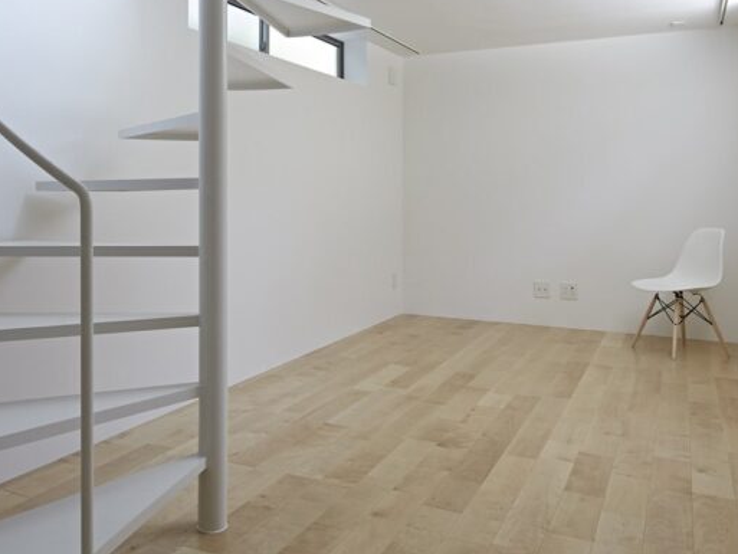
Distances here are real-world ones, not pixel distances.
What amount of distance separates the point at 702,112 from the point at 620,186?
841 mm

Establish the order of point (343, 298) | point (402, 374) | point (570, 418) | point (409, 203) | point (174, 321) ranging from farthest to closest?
1. point (409, 203)
2. point (343, 298)
3. point (402, 374)
4. point (570, 418)
5. point (174, 321)

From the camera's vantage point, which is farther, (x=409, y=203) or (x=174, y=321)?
(x=409, y=203)

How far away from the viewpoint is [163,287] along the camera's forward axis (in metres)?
3.64

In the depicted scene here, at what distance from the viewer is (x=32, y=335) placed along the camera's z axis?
6.61 ft

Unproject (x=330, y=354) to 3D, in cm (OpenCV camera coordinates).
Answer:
(-30, 55, 522)

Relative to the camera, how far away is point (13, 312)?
274cm

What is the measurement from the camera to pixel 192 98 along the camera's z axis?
375 centimetres

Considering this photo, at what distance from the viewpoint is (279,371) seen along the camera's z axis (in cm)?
470

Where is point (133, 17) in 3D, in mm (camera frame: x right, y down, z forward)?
(-1203, -1318, 3335)

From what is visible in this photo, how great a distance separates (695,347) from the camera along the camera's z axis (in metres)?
5.79

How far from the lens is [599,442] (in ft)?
11.8

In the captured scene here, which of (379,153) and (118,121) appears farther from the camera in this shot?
(379,153)

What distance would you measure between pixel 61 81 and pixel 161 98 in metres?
0.68

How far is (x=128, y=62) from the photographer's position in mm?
3332

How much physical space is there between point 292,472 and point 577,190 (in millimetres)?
4194

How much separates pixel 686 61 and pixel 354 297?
10.9 feet

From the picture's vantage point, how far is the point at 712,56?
19.0ft

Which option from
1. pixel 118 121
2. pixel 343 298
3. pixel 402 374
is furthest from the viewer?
pixel 343 298

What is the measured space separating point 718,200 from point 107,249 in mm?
5210

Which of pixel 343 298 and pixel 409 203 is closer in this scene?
pixel 343 298

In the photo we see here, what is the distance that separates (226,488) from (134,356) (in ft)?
3.75

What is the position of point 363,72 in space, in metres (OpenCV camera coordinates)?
(-0.06, -1.78, 5.94)
